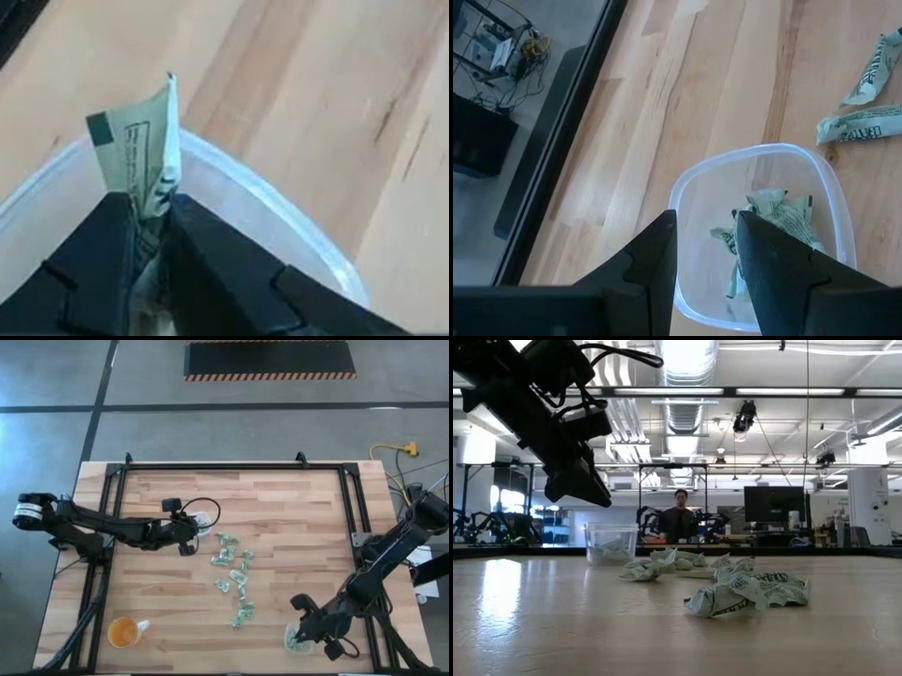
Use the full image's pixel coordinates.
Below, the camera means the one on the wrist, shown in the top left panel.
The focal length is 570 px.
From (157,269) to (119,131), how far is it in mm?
28

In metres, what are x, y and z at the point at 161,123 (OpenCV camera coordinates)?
(-0.013, -0.009, 0.115)

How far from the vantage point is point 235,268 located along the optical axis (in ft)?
0.261

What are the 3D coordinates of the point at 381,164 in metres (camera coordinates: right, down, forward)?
(0.050, -0.002, 0.204)

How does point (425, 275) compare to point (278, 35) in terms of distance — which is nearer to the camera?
point (425, 275)

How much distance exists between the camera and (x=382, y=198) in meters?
0.200

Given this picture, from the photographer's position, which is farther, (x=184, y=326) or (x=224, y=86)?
(x=224, y=86)

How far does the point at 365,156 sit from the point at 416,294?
46mm

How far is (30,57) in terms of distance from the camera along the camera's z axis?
21.0cm

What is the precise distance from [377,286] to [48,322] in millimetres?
146

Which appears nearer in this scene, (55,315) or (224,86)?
(55,315)

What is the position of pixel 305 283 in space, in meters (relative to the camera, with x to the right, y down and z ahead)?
(0.010, 0.014, 0.077)

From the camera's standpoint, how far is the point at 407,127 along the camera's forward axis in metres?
0.209

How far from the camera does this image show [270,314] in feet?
0.225

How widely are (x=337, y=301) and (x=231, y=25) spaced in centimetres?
16.3

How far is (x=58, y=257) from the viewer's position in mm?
76

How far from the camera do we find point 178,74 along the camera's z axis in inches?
8.32

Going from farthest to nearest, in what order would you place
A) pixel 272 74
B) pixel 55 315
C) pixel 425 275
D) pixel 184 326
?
1. pixel 272 74
2. pixel 425 275
3. pixel 184 326
4. pixel 55 315

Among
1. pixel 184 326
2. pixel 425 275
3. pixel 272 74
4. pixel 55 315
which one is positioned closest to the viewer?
pixel 55 315

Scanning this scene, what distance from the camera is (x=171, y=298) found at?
0.101 metres

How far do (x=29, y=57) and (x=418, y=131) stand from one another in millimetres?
141

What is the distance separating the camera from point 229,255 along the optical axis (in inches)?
3.27

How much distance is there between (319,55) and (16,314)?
0.575ft
